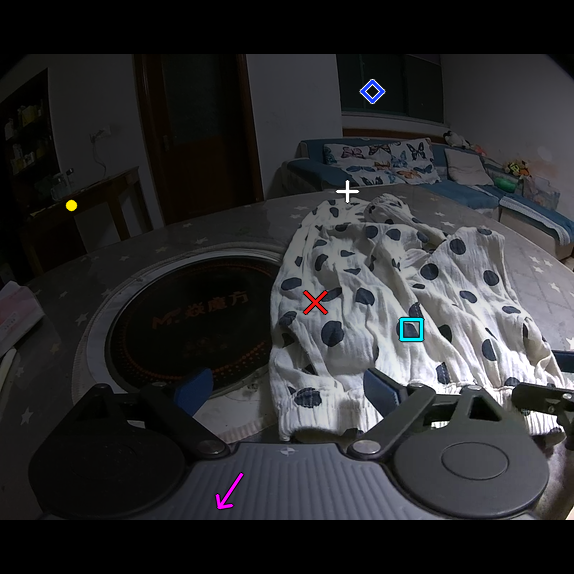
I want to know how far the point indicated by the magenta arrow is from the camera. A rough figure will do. 4 cm
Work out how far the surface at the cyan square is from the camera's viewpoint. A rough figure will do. 19 cm
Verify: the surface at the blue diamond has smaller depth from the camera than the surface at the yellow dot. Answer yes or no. no
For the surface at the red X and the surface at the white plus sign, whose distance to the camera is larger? the surface at the white plus sign
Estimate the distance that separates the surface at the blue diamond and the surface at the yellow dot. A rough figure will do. 322 cm
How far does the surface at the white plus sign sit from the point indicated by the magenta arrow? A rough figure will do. 65 cm
